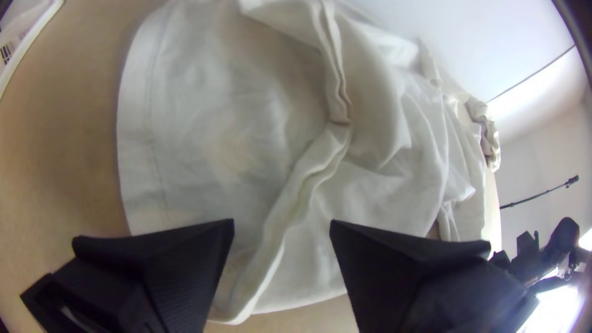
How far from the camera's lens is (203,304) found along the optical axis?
0.072 m

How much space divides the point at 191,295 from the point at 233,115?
123mm

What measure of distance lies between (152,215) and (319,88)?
17.9cm

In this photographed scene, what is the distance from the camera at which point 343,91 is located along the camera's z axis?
15.0cm

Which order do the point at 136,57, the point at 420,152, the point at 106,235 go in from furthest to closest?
the point at 420,152
the point at 136,57
the point at 106,235

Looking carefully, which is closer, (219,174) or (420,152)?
(219,174)

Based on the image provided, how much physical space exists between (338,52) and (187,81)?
114mm

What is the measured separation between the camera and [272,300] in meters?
0.110

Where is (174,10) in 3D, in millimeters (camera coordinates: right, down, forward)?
(-115, -171, 158)

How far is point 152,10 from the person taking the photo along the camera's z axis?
0.148 meters

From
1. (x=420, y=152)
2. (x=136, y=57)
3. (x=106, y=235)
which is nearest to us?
(x=106, y=235)

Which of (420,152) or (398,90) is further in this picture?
(420,152)

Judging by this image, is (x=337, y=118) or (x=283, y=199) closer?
(x=283, y=199)

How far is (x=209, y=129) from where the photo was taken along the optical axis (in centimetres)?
14.1

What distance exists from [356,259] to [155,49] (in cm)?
21.1

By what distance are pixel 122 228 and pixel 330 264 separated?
0.134 meters

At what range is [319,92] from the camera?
0.633 feet

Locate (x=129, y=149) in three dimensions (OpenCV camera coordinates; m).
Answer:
(-0.100, -0.014, 0.114)

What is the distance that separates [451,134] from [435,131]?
0.351 ft

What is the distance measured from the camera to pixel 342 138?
170 mm

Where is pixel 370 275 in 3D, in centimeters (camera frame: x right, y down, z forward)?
(3.5, 4.1, 7.0)

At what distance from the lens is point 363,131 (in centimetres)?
16.4

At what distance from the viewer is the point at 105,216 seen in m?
0.097
